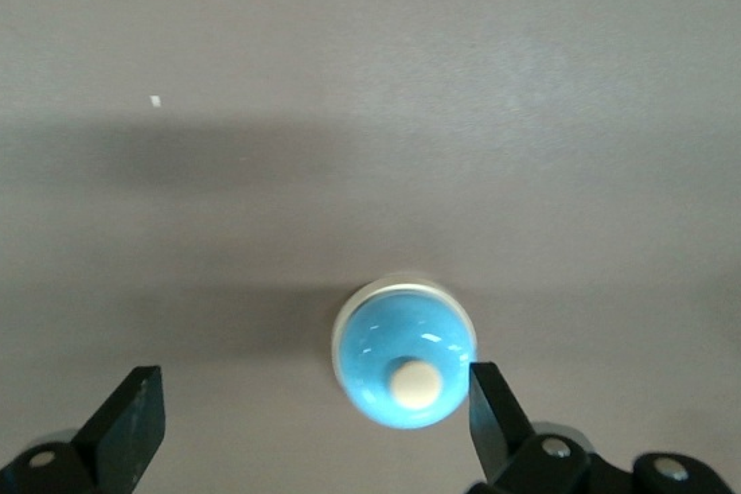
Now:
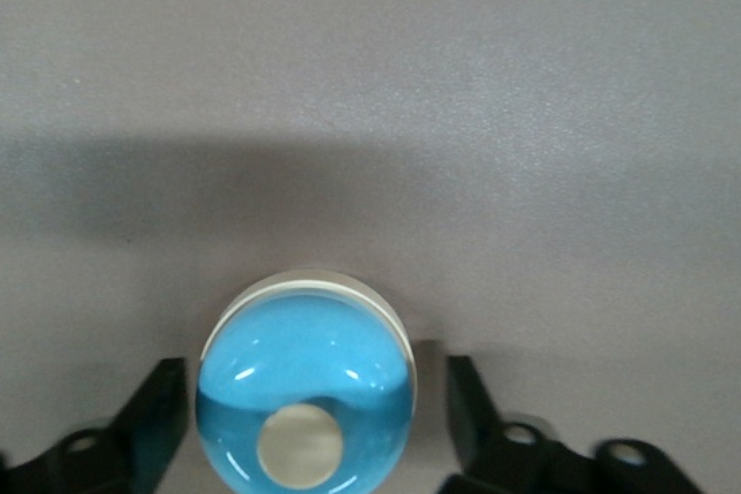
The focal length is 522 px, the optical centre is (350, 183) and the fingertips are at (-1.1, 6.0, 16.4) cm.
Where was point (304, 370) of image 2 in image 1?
[410, 341]
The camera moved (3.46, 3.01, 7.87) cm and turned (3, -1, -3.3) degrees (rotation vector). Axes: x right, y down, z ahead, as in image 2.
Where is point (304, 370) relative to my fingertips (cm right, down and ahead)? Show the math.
Same point in image 1: (410, 341)
Lens distortion: small
Without the rotation = (410, 341) rotated by (-3, 1, 3.3) degrees = (410, 375)
Shift in x = 410 − 304 = 106 px
Pixels from centre = 410 − 350 = 60 px
Depth = (focal length × move right − pixels from centre × move ahead) ÷ shift = (522 × 3.46 − 60 × 7.87) ÷ 106 = (1806.12 − 472.2) ÷ 106 = 1333.92 ÷ 106 = 12.6 cm
Right of the camera = (x − centre x) × depth ÷ focal length = (304 − 350) × 12.6 ÷ 522 = -1.1 cm
Down from the camera = (y − centre y) × depth ÷ focal length = (370 − 183) × 12.6 ÷ 522 = 4.5 cm
Offset = (right, down, depth) − fingertips = (-1.1, 4.5, 12.6) − (-1.1, 6.0, 16.4) = (0.0, -1.5, -3.8) cm
Between the fingers? no
